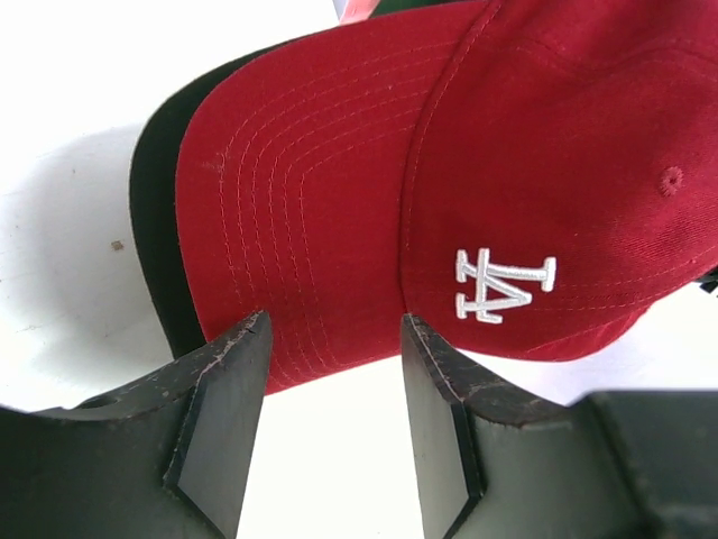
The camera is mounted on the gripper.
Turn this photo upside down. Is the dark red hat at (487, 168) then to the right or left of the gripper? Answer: Left.
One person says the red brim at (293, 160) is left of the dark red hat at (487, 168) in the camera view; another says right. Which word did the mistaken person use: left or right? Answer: Right.
